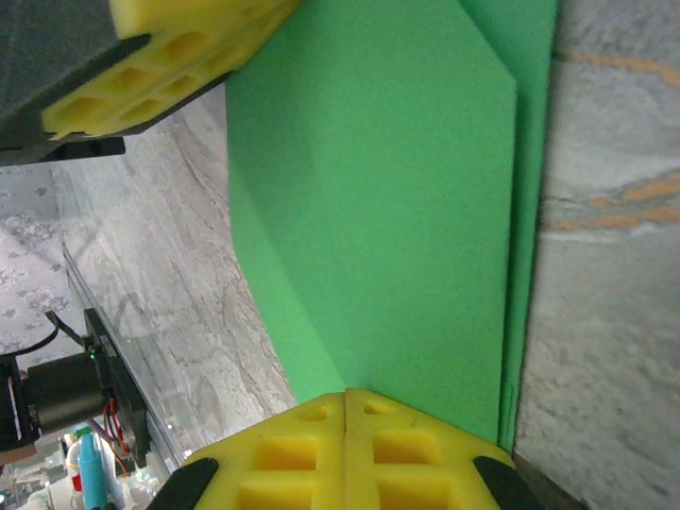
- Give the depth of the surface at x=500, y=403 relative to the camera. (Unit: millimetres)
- 67 millimetres.
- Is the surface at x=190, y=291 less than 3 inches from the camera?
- Nope.
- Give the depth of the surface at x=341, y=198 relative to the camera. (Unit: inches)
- 3.4 inches.
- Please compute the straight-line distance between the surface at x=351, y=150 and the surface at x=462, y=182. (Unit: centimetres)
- 2.7 centimetres.
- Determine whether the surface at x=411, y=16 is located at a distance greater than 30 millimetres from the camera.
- Yep.
